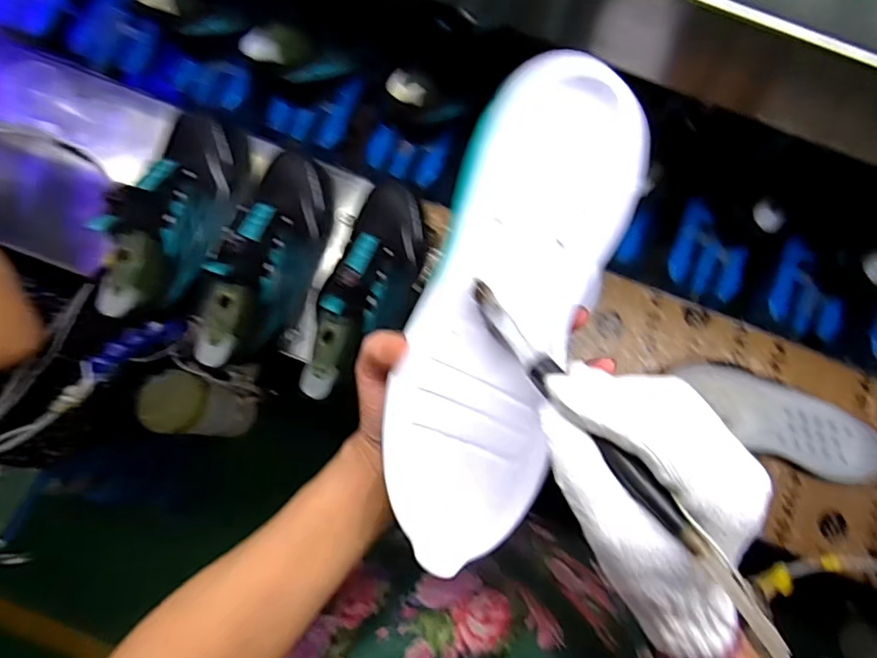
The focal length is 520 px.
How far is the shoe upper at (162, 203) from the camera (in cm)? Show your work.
Edges: (221, 121), (103, 315)
Physical size ≈ 24.8 cm
Apparent size = √((221 − 103)² + (315 − 121)²) = 227 px
Distance = focal length × physical size / apparent size = 520 × 24.8 / 227 = 56.8 cm
